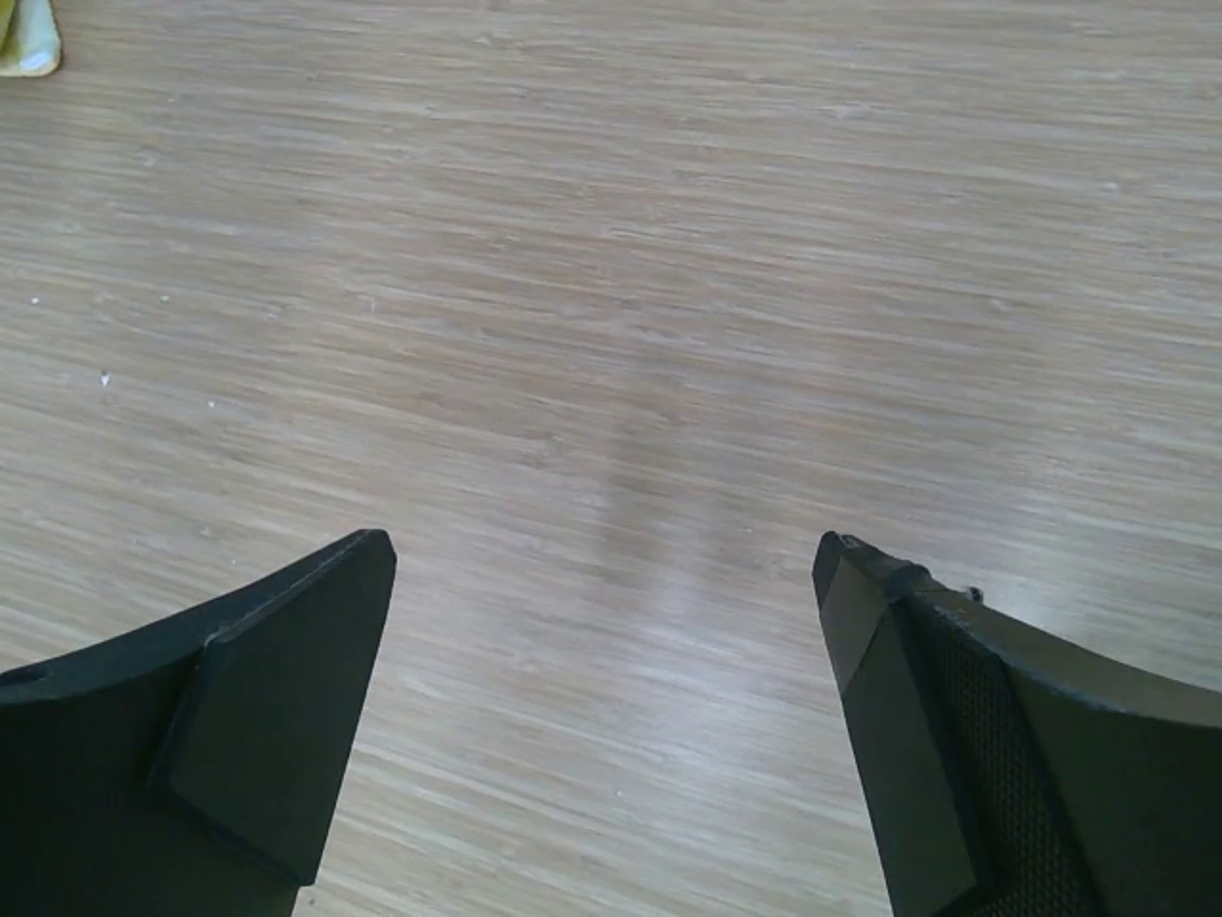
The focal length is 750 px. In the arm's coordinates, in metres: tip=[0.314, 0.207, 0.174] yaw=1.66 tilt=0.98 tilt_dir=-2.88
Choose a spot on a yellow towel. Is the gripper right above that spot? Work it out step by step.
Yellow towel: pixel (31, 48)
Where the gripper would land: (704, 534)
Error right in the image ≈ -0.347 m
Error up in the image ≈ 0.247 m
Image right, in the arm's axes = (cos(yaw), sin(yaw)) = (cos(1.66), sin(1.66)) = (-0.089, 0.996)
Image up, in the arm's axes = (-sin(yaw), cos(yaw)) = (-0.996, -0.089)
Move = error right · image right + error up · image up = -0.347 · (-0.089, 0.996) + 0.247 · (-0.996, -0.089) = (-0.215, -0.368) m
Goal = tip + move = (0.314, 0.207) + (-0.215, -0.368) = (0.099, -0.161) m
Distance to move = √((-0.215)² + (-0.368)²) = 0.426 m
Lined up (within 0.02 m)? 0.426 ≥ 0.02, so no
